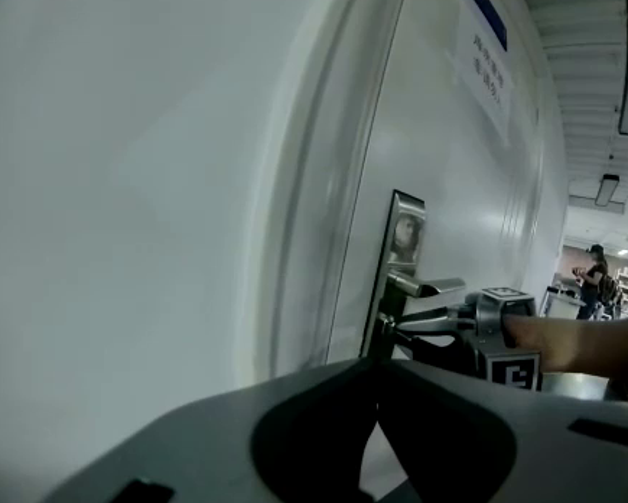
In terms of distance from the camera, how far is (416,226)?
30.1 centimetres

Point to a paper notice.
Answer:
[485, 54]

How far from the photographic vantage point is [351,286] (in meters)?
0.281

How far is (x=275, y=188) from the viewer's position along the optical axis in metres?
0.182

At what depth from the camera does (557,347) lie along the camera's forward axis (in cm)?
12.8

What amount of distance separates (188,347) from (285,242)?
0.141 metres

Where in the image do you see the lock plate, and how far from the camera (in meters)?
[404,239], 0.295 meters

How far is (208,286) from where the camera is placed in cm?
19.8

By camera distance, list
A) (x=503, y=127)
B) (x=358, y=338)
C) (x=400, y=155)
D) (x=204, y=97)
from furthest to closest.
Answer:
1. (x=503, y=127)
2. (x=358, y=338)
3. (x=400, y=155)
4. (x=204, y=97)

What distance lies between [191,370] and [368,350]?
0.240 metres

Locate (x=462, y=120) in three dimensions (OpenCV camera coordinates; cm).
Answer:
(27.2, -26.0, 31.8)

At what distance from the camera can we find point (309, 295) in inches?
9.34

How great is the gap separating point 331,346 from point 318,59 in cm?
33.2

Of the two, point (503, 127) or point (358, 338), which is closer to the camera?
point (358, 338)

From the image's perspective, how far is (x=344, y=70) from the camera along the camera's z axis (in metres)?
0.188

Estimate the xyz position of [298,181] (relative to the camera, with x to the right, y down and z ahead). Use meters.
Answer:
(-0.015, -0.062, 0.192)

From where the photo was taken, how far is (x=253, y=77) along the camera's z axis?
170 mm

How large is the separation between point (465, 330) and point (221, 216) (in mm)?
297
